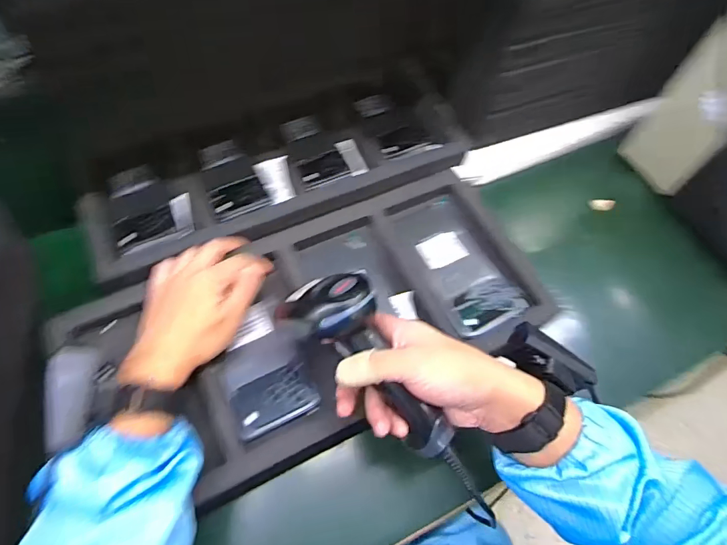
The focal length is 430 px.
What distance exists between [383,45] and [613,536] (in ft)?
2.43

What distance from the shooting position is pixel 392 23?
72.5cm

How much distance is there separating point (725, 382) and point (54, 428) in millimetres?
1381

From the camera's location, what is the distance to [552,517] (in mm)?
343

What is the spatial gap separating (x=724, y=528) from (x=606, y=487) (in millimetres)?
75

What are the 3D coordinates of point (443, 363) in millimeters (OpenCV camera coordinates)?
(57, 66, 312)

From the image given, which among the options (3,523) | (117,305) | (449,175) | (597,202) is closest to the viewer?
(3,523)

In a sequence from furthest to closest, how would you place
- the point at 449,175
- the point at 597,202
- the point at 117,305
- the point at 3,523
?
the point at 597,202, the point at 449,175, the point at 117,305, the point at 3,523

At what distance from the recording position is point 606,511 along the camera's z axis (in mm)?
309

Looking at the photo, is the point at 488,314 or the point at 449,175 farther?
the point at 449,175

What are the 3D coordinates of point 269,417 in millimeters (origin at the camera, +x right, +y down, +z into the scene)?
(-88, 134, 401)

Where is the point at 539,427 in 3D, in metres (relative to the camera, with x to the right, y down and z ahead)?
(0.128, 0.113, 0.317)

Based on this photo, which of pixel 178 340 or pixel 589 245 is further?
pixel 589 245

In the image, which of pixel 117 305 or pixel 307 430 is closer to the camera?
pixel 307 430

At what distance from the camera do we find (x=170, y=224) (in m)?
0.50

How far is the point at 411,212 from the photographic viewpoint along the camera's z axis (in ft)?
1.69

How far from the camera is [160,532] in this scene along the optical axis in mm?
301

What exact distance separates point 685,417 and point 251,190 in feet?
4.03

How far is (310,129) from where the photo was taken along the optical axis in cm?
58.8

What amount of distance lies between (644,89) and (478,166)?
0.24m

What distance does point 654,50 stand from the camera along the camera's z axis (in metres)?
0.49

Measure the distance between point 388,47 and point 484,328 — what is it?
53.8 centimetres

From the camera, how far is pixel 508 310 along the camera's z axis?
466mm
